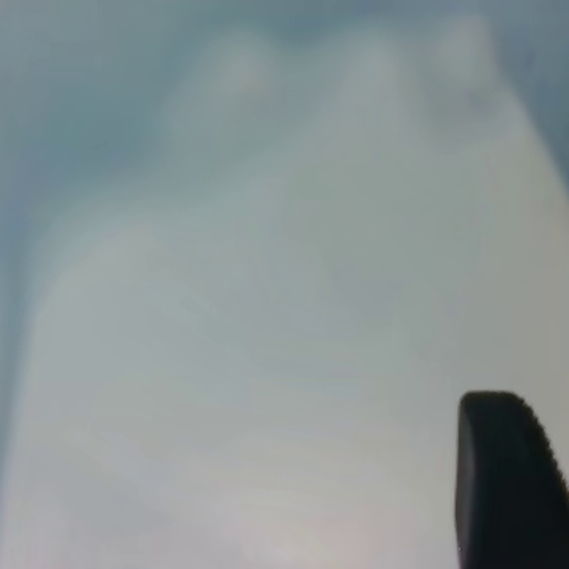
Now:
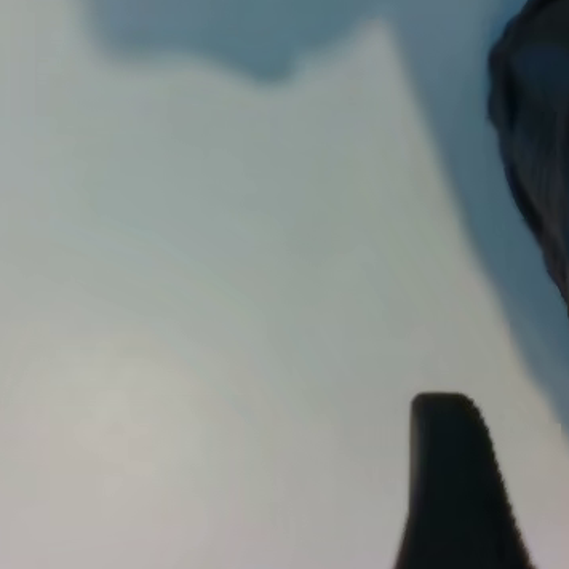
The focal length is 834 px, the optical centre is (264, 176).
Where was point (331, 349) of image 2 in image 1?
[478, 347]
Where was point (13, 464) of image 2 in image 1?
[246, 442]
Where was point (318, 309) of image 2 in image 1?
[465, 316]
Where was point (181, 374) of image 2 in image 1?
[365, 370]
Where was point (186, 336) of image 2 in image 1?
[367, 339]
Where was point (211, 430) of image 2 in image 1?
[391, 415]
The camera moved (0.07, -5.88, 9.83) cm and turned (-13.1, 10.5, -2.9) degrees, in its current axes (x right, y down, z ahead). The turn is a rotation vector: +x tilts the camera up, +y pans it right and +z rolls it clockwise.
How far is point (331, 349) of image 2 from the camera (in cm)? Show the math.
Same point in image 1: (478, 347)
Lens distortion: small
Corrected for the turn = (478, 347) rotated by (13.1, -10.5, 2.9) degrees = (314, 158)
Parallax in y = 158 - 349 = -191 px
Pixels from centre = 158 - 176 = -18 px
Depth = (focal length · move down - pixels from centre · move ahead) / parallax = (834 · (-5.88) - (-18) · 9.83) / (-191) = (-4903.92 - (-176.94)) / (-191) = -4726.98 / (-191) = 24.7 cm
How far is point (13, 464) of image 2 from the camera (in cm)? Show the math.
Same point in image 1: (246, 442)
Lens distortion: small
Corrected for the turn = (246, 442) rotated by (13.1, -10.5, 2.9) degrees = (86, 241)
Parallax in y = 241 - 464 = -223 px
Pixels from centre = 241 - 176 = 65 px
Depth = (focal length · move down - pixels from centre · move ahead) / parallax = (834 · (-5.88) - 65 · 9.83) / (-223) = (-4903.92 - 638.95) / (-223) = -5542.87 / (-223) = 24.9 cm
